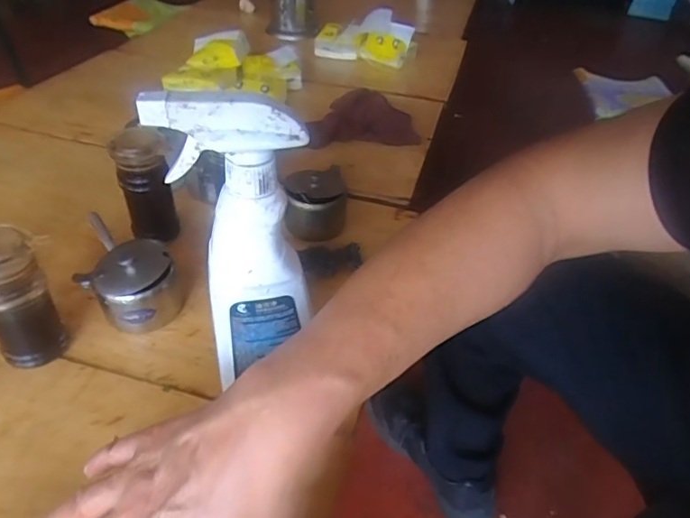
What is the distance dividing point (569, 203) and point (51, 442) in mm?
419

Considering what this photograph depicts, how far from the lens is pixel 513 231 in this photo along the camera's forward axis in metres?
0.313

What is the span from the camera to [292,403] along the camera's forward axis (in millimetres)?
260

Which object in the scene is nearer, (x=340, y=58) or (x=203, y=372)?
(x=203, y=372)

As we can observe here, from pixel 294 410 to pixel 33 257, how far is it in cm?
27.9

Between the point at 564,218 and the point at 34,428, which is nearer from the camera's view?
the point at 564,218

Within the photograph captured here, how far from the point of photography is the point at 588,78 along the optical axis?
1321 mm

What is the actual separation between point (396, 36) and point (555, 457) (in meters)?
0.825

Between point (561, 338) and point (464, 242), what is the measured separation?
0.270 meters

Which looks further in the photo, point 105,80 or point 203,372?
point 105,80

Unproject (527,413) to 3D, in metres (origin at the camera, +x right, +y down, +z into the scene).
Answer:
(0.315, 0.267, 0.888)

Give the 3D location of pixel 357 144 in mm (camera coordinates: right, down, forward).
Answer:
(20, -172, 778)

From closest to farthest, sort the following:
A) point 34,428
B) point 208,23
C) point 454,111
point 34,428 → point 208,23 → point 454,111

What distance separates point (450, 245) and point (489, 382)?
0.369 metres

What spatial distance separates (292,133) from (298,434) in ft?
0.533

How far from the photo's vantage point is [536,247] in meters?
0.324

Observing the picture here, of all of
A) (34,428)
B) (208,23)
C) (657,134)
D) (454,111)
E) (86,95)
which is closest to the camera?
(657,134)

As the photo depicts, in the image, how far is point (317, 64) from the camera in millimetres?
1099

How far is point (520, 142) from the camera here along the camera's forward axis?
2155 mm

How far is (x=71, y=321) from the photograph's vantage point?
1.657 ft

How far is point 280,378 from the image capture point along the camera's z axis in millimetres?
269

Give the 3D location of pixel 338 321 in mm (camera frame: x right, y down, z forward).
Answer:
(-3, 35, 287)

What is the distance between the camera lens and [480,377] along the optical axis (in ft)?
2.020
